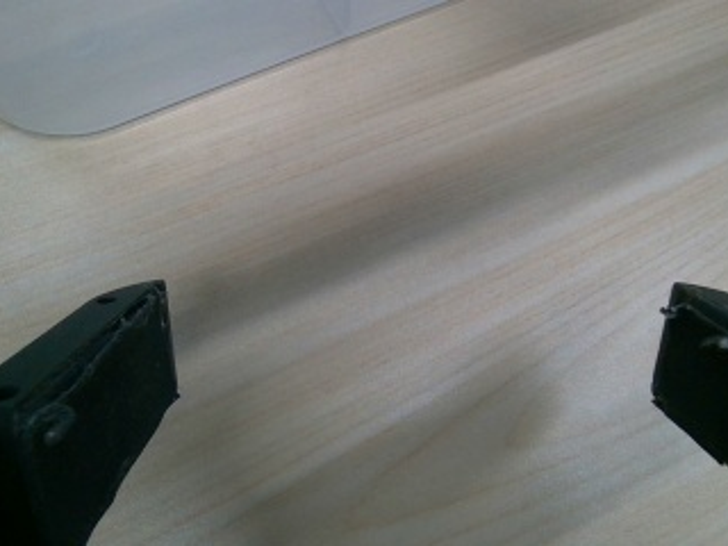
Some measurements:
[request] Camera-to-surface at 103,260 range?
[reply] approximately 12.2 centimeters
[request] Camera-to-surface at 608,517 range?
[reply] approximately 11.5 centimeters
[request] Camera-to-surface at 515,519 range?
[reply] approximately 11.4 centimeters
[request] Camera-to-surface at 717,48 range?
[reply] approximately 14.5 centimeters
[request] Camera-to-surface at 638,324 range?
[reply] approximately 12.7 centimeters
